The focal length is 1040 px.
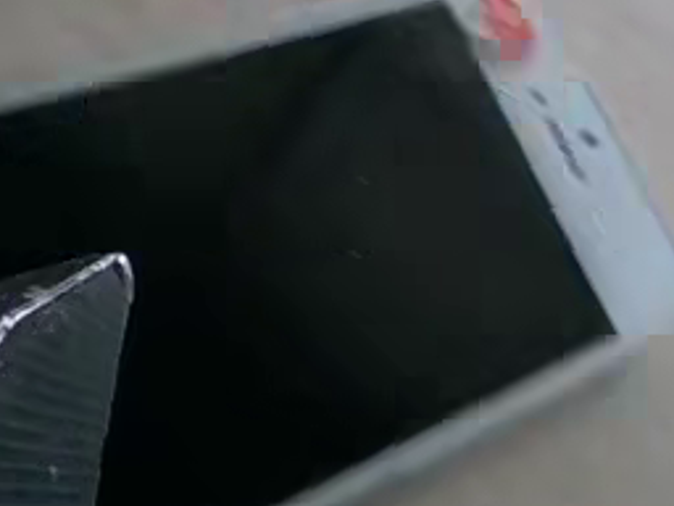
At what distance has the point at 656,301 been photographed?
15.0 cm

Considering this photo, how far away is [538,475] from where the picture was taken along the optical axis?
0.133 meters

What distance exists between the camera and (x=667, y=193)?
0.159m

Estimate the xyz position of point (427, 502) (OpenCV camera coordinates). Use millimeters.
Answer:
(11, 30, 125)

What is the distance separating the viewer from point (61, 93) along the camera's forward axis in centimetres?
12.4

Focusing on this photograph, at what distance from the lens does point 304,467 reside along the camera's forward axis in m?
0.119

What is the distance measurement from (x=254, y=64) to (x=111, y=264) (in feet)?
0.162

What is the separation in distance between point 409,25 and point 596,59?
0.109 feet

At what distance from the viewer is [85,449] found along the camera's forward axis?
0.292 ft

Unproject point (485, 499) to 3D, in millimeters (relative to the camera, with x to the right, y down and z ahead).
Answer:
(18, 30, 129)

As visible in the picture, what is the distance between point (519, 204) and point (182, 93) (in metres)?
0.049

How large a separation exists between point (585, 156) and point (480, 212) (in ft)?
0.075

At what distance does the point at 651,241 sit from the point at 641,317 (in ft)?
0.042

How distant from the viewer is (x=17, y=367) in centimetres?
7.5

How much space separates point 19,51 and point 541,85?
0.248 feet

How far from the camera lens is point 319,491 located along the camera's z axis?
119mm

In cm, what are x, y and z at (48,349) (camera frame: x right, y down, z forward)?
(-2.2, 0.7, 8.2)

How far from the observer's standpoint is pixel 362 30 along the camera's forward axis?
0.146 meters
